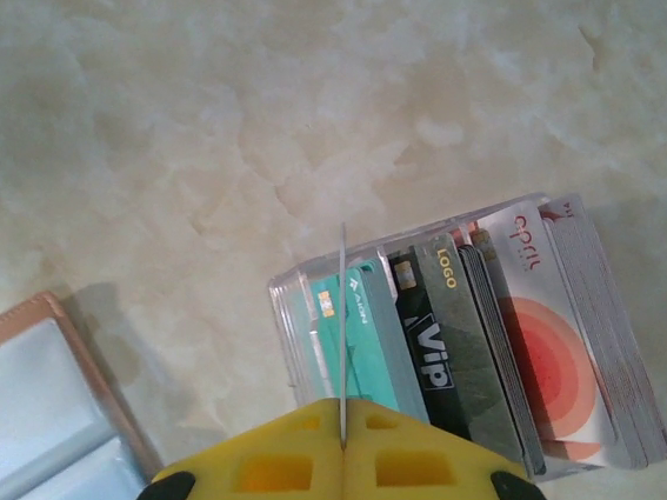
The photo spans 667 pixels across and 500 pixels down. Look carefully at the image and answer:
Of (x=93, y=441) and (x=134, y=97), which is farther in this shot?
(x=134, y=97)

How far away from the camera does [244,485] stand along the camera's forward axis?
0.067m

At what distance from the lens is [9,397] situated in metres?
0.208

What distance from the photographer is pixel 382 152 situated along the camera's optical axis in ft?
0.803

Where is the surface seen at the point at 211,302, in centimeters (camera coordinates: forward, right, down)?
(22.8, -6.0, 2.6)

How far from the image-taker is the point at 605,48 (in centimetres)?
26.0

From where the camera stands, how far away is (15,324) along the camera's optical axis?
0.721ft

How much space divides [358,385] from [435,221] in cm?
9.5

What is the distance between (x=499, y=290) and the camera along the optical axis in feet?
0.581

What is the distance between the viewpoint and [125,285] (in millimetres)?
228

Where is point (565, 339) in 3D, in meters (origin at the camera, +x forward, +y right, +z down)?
(0.157, 0.079, 0.031)

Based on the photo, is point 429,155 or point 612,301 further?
point 429,155

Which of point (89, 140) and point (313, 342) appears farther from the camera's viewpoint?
point (89, 140)

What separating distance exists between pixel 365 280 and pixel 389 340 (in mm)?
25

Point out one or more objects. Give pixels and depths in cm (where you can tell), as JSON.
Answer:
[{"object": "clear box", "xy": [466, 339]}, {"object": "thin credit card", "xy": [366, 345], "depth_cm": 18.2}]

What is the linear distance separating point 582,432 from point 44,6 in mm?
326

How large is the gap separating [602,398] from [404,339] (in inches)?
2.70

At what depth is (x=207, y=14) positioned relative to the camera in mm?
254
